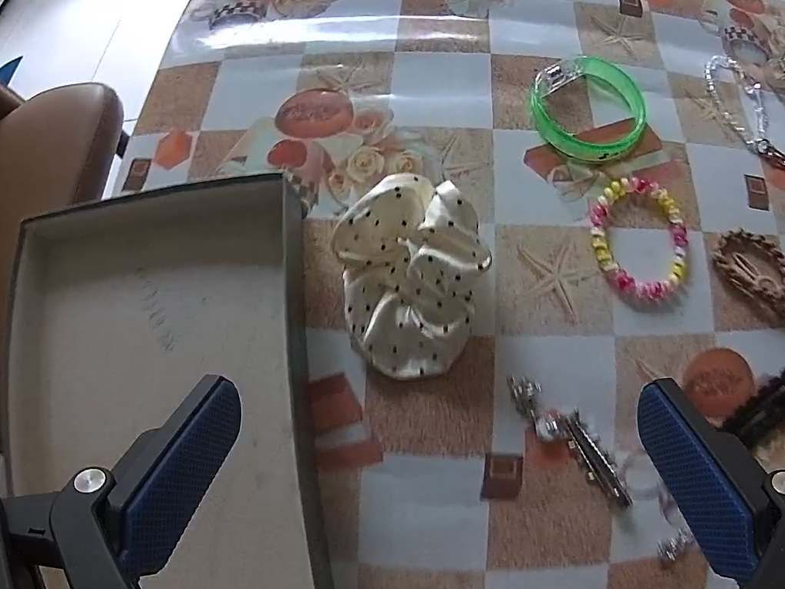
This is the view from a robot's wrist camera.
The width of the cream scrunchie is 7.5 centimeters.
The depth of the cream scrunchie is 22.3 centimeters.
